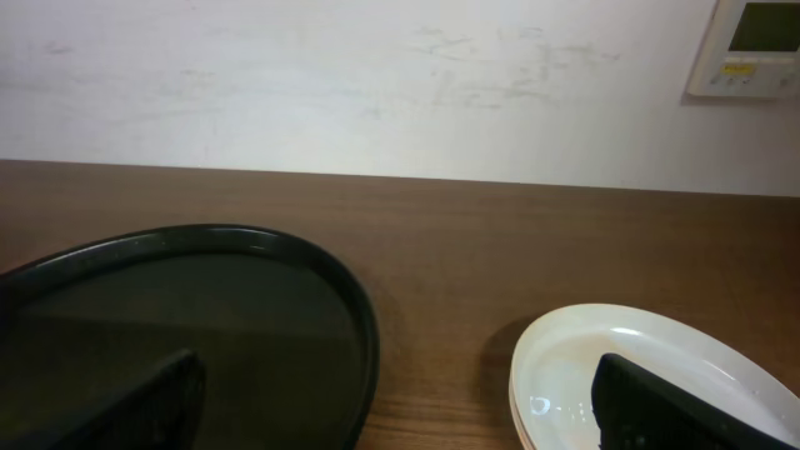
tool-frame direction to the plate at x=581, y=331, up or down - down
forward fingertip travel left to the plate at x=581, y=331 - 7.3 in
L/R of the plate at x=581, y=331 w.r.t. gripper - right
